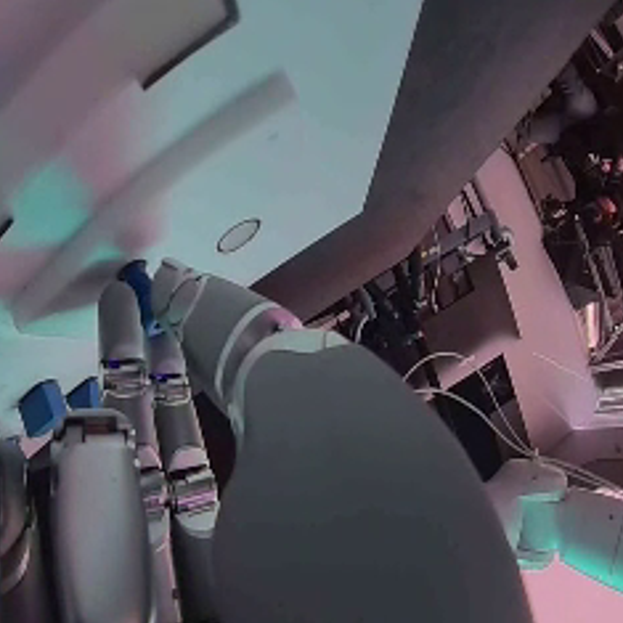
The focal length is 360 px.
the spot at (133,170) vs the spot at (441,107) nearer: The spot at (133,170)
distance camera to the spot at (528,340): 292.0 centimetres
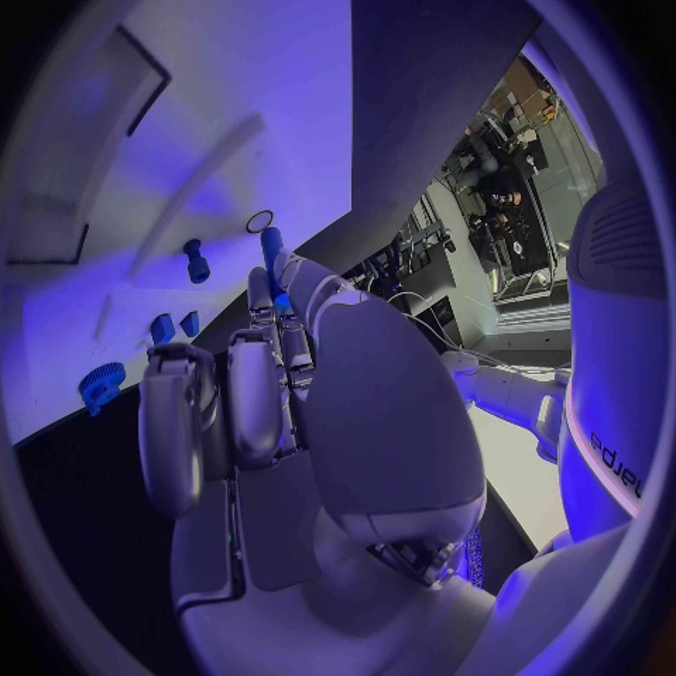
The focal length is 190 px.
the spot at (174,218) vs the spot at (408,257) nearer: The spot at (174,218)
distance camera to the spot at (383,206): 27.7 centimetres
